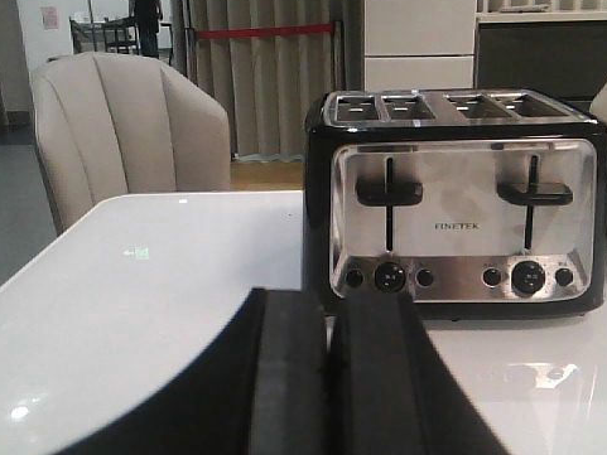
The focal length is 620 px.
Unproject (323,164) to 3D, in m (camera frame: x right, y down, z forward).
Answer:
(0.016, -0.052, 0.502)

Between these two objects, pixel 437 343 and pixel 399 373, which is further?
pixel 437 343

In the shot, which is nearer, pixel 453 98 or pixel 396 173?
pixel 396 173

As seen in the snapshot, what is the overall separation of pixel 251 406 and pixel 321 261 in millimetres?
445

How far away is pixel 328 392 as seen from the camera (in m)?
0.09

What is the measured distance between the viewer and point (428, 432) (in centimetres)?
7.8

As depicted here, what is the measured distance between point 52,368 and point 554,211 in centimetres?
41.8

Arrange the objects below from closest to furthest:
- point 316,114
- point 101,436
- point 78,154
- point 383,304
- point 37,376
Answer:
point 101,436 < point 383,304 < point 37,376 < point 316,114 < point 78,154

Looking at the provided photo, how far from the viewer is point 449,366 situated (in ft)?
1.57

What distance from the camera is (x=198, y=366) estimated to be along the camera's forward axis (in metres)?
0.09

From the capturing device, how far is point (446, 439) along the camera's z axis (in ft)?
0.26

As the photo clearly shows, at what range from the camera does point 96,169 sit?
1.53 m

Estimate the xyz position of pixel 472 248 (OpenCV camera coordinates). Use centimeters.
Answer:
(14.2, 1.8, 51.7)

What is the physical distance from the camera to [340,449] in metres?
0.08

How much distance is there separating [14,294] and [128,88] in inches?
41.70

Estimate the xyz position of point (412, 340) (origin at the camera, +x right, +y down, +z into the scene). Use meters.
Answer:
(0.018, 0.018, 0.101)

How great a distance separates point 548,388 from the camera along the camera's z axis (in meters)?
0.45

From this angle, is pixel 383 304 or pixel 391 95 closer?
pixel 383 304

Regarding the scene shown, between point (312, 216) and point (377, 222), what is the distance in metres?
0.06

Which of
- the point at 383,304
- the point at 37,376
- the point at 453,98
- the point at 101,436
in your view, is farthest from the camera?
the point at 453,98

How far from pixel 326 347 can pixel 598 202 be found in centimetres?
45.6

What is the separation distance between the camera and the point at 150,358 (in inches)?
20.03

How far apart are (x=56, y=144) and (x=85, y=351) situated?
3.329 feet
